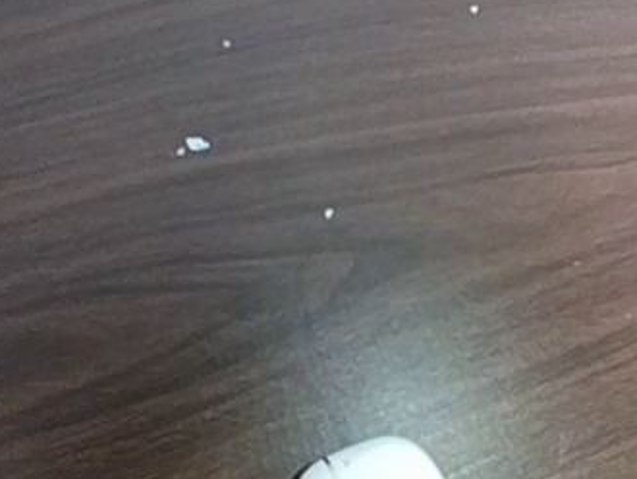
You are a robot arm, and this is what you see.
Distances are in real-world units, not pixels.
<question>How far apart, point to point, are point 556,238 and point 176,313?</question>
<answer>~141 mm</answer>
<question>For this image, determine the depth of point 176,313.</question>
<answer>~211 mm</answer>
<question>I need to know which is nearer the camera, point 634,269 or point 622,66.</question>
<answer>point 634,269</answer>
<question>Report the depth value at point 556,238.</question>
<answer>~233 mm</answer>
<question>camera to point 556,319 distance pls</question>
<answer>~221 mm</answer>
